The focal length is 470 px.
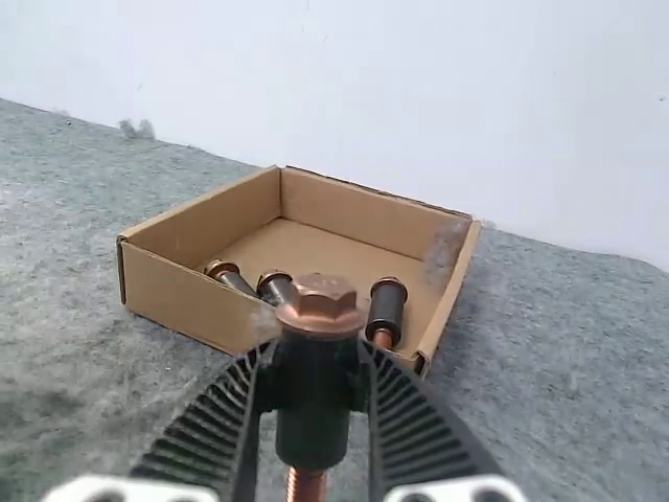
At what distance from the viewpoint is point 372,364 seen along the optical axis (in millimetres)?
100

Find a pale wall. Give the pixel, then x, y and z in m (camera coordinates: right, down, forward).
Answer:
(418, 84), at (0.061, -0.137, 0.387)

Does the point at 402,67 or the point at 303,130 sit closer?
the point at 402,67

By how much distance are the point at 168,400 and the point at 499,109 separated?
320 mm

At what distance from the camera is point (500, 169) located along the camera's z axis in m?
0.395

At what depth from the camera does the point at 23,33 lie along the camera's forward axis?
489 millimetres

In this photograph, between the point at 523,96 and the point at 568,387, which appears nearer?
the point at 568,387

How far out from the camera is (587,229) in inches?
15.46

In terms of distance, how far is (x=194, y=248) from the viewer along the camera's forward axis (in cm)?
26.7

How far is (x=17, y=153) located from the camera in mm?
394

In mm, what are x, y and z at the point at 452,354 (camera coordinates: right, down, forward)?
(55, 52, 241)

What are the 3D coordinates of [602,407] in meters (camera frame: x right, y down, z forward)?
(0.122, 0.073, 0.223)

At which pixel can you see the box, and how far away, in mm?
[178, 288], 208 mm

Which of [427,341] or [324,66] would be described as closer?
[427,341]

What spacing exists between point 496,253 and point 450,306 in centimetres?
18.4

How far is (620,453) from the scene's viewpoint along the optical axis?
0.648ft

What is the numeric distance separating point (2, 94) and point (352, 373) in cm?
61.2

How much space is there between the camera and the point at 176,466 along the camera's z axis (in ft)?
0.242

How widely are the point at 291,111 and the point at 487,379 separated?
0.302 meters
